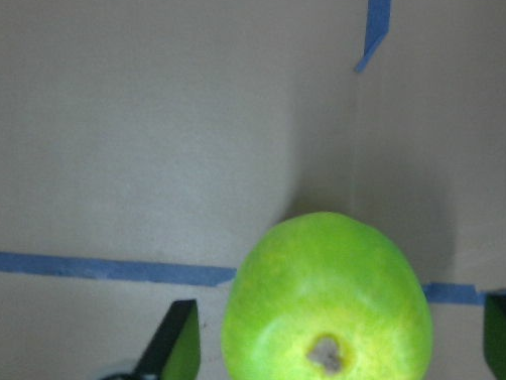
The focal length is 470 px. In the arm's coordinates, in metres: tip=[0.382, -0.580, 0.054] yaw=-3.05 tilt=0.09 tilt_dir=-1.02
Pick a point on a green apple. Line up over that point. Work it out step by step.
Green apple: at (328, 298)
Going straight down, the gripper lands at: (337, 306)
Error right in the picture ≈ -0.003 m
Error up in the picture ≈ 0.006 m
Picture right, in the arm's axes = (cos(yaw), sin(yaw)) = (cos(-3.05), sin(-3.05)) = (-0.996, -0.091)
Picture up, in the arm's axes = (-sin(yaw), cos(yaw)) = (0.091, -0.996)
Move = error right * picture right + error up * picture up = -0.003 * (-0.996, -0.091) + 0.006 * (0.091, -0.996) = (0.004, -0.006) m
Goal = tip + move = (0.382, -0.580) + (0.004, -0.006) = (0.386, -0.586) m
Length of the move = sqrt(0.004^2 + (-0.006)^2) = 0.007 m
Already lined up (within 0.02 m)? 0.007 < 0.02, so yes
